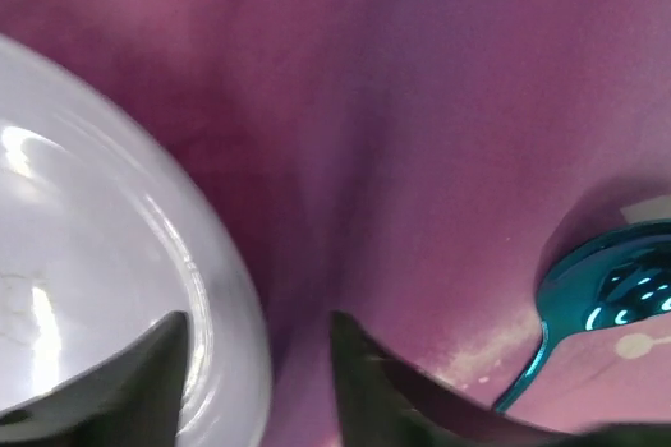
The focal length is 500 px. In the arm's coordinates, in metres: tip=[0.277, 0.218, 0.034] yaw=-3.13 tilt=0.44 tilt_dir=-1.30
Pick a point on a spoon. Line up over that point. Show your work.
Spoon: pixel (619, 280)
Spot straight below the gripper: (263, 296)
Gap right in the image ≈ 0.095 m
Gap up in the image ≈ 0.022 m
Image right, in the arm's axes = (cos(yaw), sin(yaw)) = (cos(-3.13), sin(-3.13)) = (-1.000, -0.012)
Image up, in the arm's axes = (-sin(yaw), cos(yaw)) = (0.012, -1.000)
Move = gap right * image right + gap up * image up = 0.095 * (-1.000, -0.012) + 0.022 * (0.012, -1.000) = (-0.095, -0.023) m
New position = tip + move = (0.277, 0.218) + (-0.095, -0.023) = (0.182, 0.195) m
Distance to move = sqrt((-0.095)^2 + (-0.023)^2) = 0.098 m
Lined up before moving (within 0.02 m)? 0.098 >= 0.02, so no
